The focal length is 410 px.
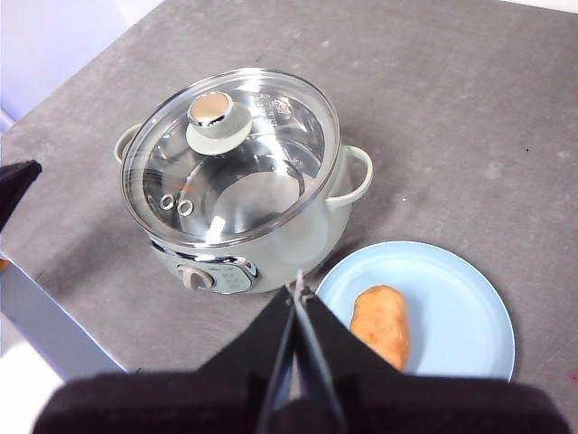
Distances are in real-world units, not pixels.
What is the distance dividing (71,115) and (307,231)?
0.579 metres

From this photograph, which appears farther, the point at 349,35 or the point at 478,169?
the point at 349,35

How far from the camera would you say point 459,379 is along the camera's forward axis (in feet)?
0.193

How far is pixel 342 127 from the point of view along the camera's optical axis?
60.2 centimetres

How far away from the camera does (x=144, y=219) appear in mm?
416

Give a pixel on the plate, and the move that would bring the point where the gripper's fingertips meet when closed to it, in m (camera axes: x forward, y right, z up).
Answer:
[457,303], offset (0.298, 0.170, -0.067)

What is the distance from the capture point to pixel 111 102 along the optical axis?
749 mm

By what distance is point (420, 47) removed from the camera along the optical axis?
65.6cm

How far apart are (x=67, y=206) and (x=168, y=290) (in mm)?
248

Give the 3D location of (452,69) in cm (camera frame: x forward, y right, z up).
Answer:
(61.6, 23.4, 22.1)

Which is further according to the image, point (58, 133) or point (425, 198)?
point (58, 133)

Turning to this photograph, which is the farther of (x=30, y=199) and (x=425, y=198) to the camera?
(x=30, y=199)

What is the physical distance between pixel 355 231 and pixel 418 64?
12.10 inches

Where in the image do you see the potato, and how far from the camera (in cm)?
(381, 324), 38.7 cm

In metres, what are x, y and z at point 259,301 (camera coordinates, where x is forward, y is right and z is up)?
(0.487, -0.044, -0.103)

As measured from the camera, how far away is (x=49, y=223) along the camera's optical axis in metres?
0.621

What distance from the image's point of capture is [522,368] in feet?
1.291

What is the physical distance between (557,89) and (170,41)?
26.93 inches

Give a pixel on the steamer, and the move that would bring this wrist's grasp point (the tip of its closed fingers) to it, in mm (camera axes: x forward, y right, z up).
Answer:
(312, 237), offset (292, 18, 3)

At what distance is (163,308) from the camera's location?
507mm
